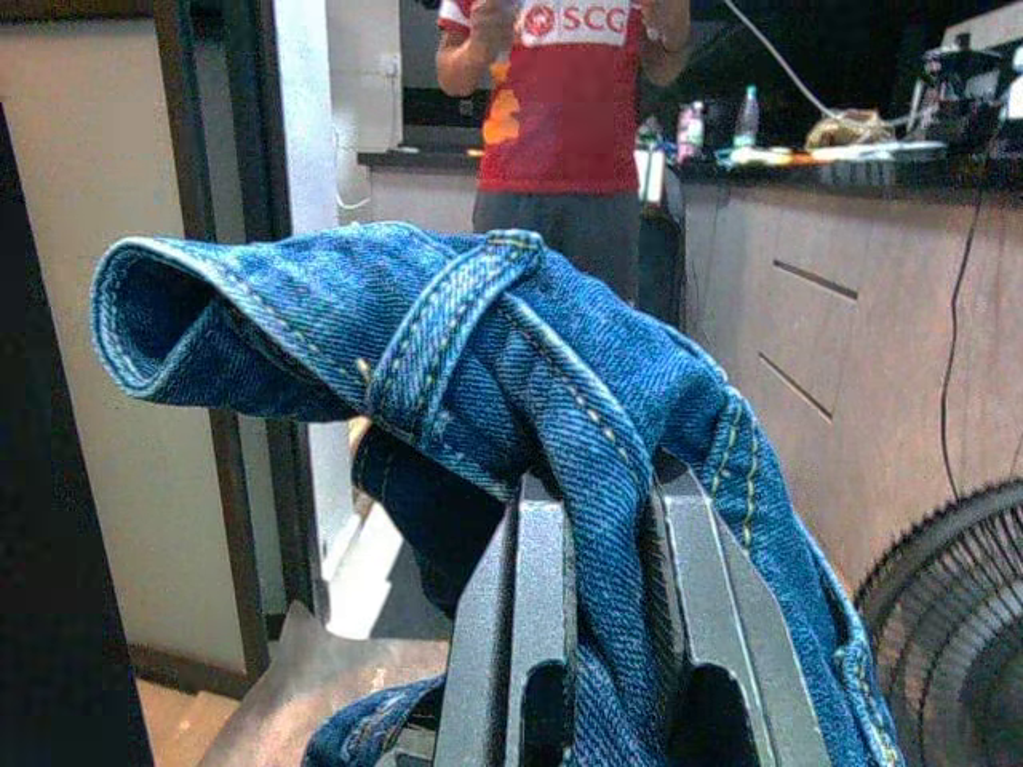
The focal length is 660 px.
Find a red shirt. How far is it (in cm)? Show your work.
Pixel: (560, 128)
Endpoints: (493, 93), (635, 99)
Apparent size = sqrt((635 - 493)^2 + (99 - 93)^2) = 142 px
Real size ≈ 26.4 cm
Depth = focal length * real size / apparent size = 660 * 26.4 / 142 = 122.7 cm
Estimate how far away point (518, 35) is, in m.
1.153
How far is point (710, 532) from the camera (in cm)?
8.4
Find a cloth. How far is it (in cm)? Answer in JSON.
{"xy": [499, 363], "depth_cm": 10.0}
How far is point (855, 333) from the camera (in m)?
1.172
